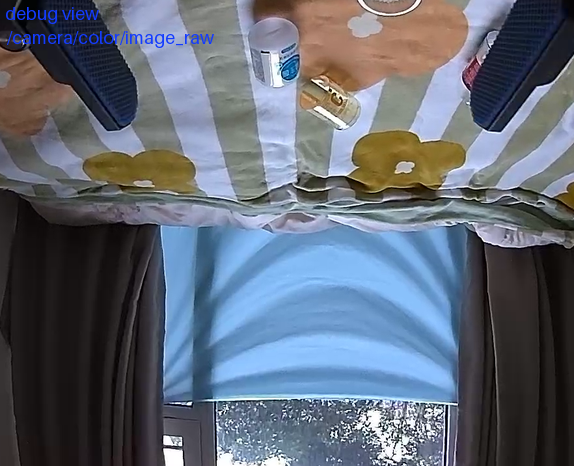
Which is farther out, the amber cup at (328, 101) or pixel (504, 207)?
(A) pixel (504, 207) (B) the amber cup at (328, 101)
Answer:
(A) pixel (504, 207)
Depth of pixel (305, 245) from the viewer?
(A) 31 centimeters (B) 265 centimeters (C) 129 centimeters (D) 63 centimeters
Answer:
(C) 129 centimeters
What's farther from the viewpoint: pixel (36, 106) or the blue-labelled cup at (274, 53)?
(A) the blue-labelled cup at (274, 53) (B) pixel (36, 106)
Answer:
(B) pixel (36, 106)
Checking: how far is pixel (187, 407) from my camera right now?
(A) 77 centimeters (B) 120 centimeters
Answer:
(B) 120 centimeters
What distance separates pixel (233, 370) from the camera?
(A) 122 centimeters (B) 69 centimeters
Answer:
(A) 122 centimeters
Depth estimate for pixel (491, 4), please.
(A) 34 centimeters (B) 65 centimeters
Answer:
(A) 34 centimeters
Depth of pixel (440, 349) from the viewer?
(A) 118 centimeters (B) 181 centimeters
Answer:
(A) 118 centimeters
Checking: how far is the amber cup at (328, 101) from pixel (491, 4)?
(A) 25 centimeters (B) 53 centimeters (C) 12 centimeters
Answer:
(A) 25 centimeters
